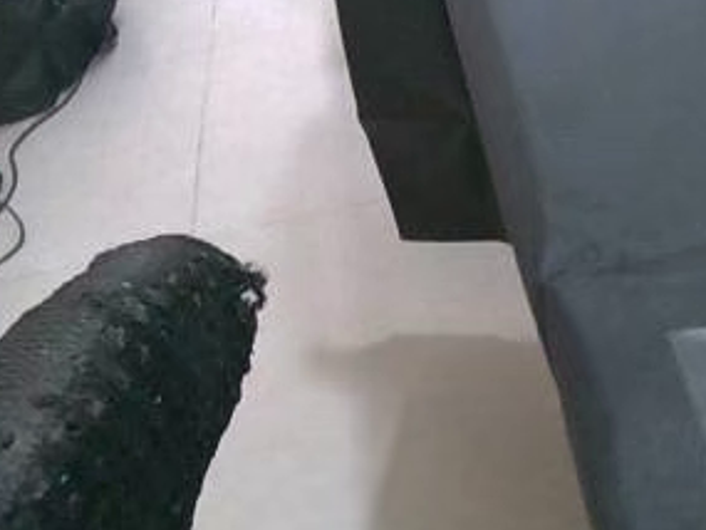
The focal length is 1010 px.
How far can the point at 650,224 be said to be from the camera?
0.673 ft

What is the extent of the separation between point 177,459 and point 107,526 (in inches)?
0.49

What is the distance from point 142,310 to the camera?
8.4 centimetres

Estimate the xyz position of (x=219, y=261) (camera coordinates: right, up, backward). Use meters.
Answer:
(-0.013, 0.000, -0.101)

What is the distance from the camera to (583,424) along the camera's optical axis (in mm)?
177

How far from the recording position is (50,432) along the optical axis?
0.070 metres

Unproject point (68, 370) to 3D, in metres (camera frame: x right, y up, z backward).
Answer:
(-0.020, -0.007, -0.075)

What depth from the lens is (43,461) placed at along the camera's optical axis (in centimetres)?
6.9

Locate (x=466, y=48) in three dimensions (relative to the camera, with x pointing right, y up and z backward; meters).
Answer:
(0.032, 0.061, -0.281)

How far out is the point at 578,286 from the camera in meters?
0.199

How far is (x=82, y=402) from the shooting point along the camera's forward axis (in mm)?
74

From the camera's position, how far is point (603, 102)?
239mm

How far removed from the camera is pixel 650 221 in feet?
0.675

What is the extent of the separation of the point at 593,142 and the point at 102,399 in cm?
17.4
